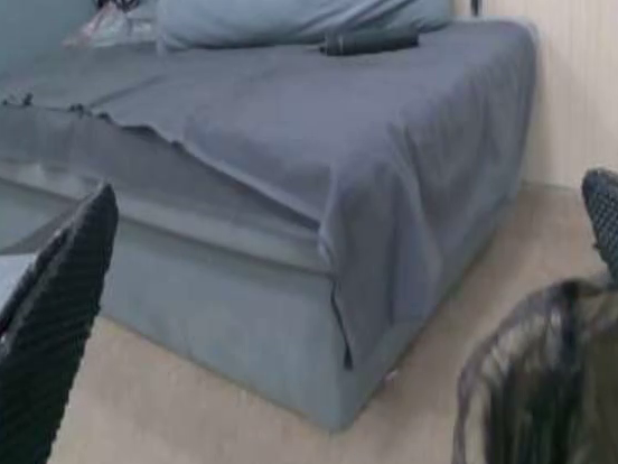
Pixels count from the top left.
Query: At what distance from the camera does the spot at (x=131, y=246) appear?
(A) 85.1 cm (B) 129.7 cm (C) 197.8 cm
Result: (A) 85.1 cm
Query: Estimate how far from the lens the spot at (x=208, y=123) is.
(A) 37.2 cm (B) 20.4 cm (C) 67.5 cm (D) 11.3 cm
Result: (C) 67.5 cm
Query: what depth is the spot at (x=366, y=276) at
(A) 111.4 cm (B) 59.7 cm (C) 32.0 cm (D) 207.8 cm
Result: (B) 59.7 cm
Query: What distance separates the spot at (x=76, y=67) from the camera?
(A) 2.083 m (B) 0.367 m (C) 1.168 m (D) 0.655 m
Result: (C) 1.168 m
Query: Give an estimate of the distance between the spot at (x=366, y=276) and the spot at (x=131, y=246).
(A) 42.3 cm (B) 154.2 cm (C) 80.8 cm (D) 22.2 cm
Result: (A) 42.3 cm
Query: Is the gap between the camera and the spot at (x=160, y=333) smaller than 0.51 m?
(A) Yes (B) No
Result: (B) No
